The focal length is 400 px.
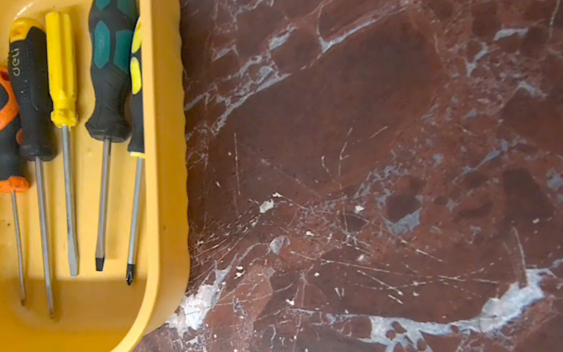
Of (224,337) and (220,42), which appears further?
(220,42)

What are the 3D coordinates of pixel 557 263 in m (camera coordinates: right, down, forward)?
(0.133, 0.041, 0.206)

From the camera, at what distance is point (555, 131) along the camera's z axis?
0.715 feet

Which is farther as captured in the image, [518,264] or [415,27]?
[415,27]

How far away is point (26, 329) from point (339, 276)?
0.205 m

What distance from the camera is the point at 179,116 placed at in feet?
0.772

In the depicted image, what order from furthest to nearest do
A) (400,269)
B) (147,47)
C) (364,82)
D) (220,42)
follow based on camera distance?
(220,42)
(364,82)
(400,269)
(147,47)

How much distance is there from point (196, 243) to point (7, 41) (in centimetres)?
19.8

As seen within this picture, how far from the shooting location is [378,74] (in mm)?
240

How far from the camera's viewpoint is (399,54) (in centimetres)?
24.0

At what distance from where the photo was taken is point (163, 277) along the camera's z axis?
0.599 ft

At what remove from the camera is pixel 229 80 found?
0.257 meters

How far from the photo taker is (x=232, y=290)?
234 mm

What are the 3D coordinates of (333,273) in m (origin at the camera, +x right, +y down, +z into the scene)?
(0.028, 0.052, 0.225)

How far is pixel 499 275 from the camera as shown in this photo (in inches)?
8.26

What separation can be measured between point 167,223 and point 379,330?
12.4 cm

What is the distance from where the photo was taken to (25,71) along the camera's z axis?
25.8 cm

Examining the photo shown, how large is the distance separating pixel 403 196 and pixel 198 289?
129 mm

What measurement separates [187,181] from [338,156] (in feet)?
0.307

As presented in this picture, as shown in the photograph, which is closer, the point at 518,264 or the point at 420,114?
the point at 518,264

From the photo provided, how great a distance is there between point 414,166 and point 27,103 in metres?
0.241

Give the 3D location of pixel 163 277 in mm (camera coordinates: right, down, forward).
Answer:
(-56, 45, 182)

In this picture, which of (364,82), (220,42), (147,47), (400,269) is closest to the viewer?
(147,47)
